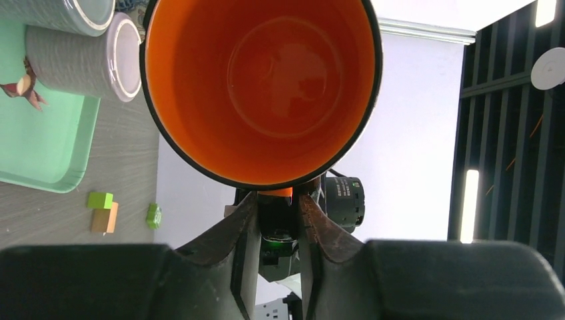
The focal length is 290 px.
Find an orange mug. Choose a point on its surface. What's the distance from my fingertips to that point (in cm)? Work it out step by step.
Where the fingertips would meet: pixel (277, 196), depth ≈ 14.9 cm
Orange mug: pixel (262, 69), depth ≈ 16.0 cm
Forward = object depth − fingertip depth = 16.0 − 14.9 = 1.1 cm
Right of the fingertips ≈ -0.9 cm
Down from the fingertips ≈ -6.9 cm
Straight-line distance = √(forward² + right² + down²) = √(1.1² + (-0.9)² + (-6.9)²) = 7.0 cm
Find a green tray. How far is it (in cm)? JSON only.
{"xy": [46, 138], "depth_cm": 33.4}
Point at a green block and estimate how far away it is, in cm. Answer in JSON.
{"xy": [100, 199], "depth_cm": 44.4}
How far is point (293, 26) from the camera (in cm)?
15.1
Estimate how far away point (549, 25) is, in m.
1.770
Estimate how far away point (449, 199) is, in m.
0.945
